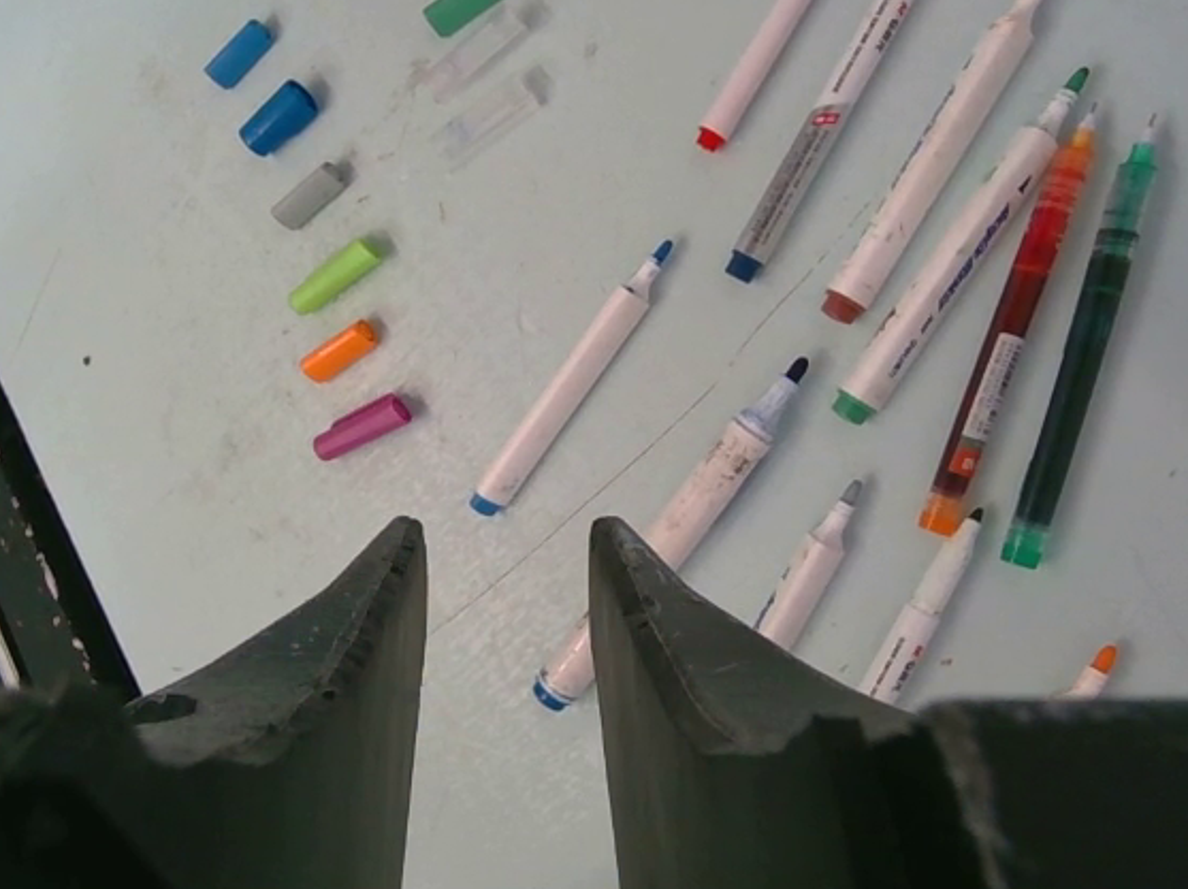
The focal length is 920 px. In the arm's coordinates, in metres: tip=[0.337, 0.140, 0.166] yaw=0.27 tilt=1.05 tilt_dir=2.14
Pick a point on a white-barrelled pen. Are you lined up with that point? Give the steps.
White-barrelled pen: at (623, 310)
Where the gripper would land if lowered straight down: (739, 521)
Offset right in the image ≈ -0.033 m
Offset up in the image ≈ 0.069 m
Image right, in the arm's axes = (cos(yaw), sin(yaw)) = (cos(0.27), sin(0.27)) = (0.964, 0.267)
Image up, in the arm's axes = (-sin(yaw), cos(yaw)) = (-0.267, 0.964)
Move = offset right · image right + offset up · image up = -0.033 · (0.964, 0.267) + 0.069 · (-0.267, 0.964) = (-0.050, 0.058) m
Target = tip + move = (0.337, 0.140) + (-0.050, 0.058) = (0.287, 0.198) m
Distance to move = √((-0.050)² + 0.058²) = 0.077 m
Lined up (within 0.02 m)? 0.077 ≥ 0.02, so no
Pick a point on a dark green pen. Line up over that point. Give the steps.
Dark green pen: at (1108, 276)
Where the gripper would land if lowered straight down: (739, 521)
Offset right in the image ≈ 0.102 m
Offset up in the image ≈ 0.064 m
Image right, in the arm's axes = (cos(yaw), sin(yaw)) = (cos(0.27), sin(0.27)) = (0.964, 0.267)
Image up, in the arm's axes = (-sin(yaw), cos(yaw)) = (-0.267, 0.964)
Move = offset right · image right + offset up · image up = 0.102 · (0.964, 0.267) + 0.064 · (-0.267, 0.964) = (0.081, 0.089) m
Target = tip + move = (0.337, 0.140) + (0.081, 0.089) = (0.418, 0.229) m
Distance to move = √(0.081² + 0.089²) = 0.120 m
Lined up before moving (within 0.02 m)? 0.120 ≥ 0.02, so no
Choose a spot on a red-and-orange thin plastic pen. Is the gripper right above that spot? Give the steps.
Red-and-orange thin plastic pen: at (943, 512)
Where the gripper would land if lowered straight down: (739, 521)
Offset right in the image ≈ 0.059 m
Offset up in the image ≈ 0.002 m
Image right, in the arm's axes = (cos(yaw), sin(yaw)) = (cos(0.27), sin(0.27)) = (0.964, 0.267)
Image up, in the arm's axes = (-sin(yaw), cos(yaw)) = (-0.267, 0.964)
Move = offset right · image right + offset up · image up = 0.059 · (0.964, 0.267) + 0.002 · (-0.267, 0.964) = (0.056, 0.018) m
Target = tip + move = (0.337, 0.140) + (0.056, 0.018) = (0.393, 0.158) m
Distance to move = √(0.056² + 0.018²) = 0.059 m
Lined up (within 0.02 m)? 0.059 ≥ 0.02, so no
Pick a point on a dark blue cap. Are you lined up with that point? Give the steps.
Dark blue cap: at (252, 41)
Where the gripper would land if lowered straight down: (739, 521)
Offset right in the image ≈ -0.193 m
Offset up in the image ≈ 0.200 m
Image right, in the arm's axes = (cos(yaw), sin(yaw)) = (cos(0.27), sin(0.27)) = (0.964, 0.267)
Image up, in the arm's axes = (-sin(yaw), cos(yaw)) = (-0.267, 0.964)
Move = offset right · image right + offset up · image up = -0.193 · (0.964, 0.267) + 0.200 · (-0.267, 0.964) = (-0.239, 0.141) m
Target = tip + move = (0.337, 0.140) + (-0.239, 0.141) = (0.098, 0.281) m
Distance to move = √((-0.239)² + 0.141²) = 0.277 m
Lined up (within 0.02 m)? 0.277 ≥ 0.02, so no
